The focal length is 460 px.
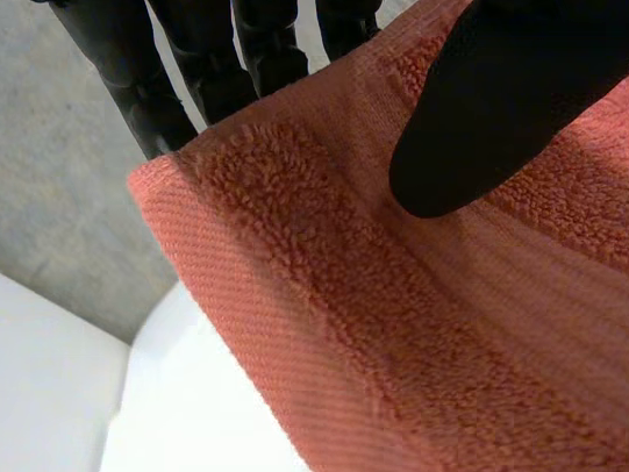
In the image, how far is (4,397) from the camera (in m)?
0.390

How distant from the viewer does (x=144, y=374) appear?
0.465 metres

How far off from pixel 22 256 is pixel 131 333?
0.514 ft

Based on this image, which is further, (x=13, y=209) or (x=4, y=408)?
(x=13, y=209)

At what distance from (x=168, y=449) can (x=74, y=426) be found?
0.476ft

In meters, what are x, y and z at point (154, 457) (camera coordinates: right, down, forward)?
(-0.114, 0.157, 0.329)

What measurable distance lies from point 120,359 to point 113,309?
2.88 inches

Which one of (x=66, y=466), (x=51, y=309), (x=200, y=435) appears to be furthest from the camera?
(x=51, y=309)

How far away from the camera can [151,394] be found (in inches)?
16.32

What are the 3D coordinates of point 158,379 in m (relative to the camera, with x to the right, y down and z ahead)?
(-0.143, 0.132, 0.426)

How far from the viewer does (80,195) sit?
53.5 cm

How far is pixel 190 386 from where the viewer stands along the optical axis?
361 millimetres

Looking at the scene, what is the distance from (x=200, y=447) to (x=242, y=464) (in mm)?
58

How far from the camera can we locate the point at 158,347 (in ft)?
1.607

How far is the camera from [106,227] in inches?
21.79

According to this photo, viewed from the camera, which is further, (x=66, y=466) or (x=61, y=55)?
(x=61, y=55)

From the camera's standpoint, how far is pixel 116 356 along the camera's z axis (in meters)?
0.545

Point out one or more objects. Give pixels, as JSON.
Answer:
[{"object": "towel", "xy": [421, 351]}]
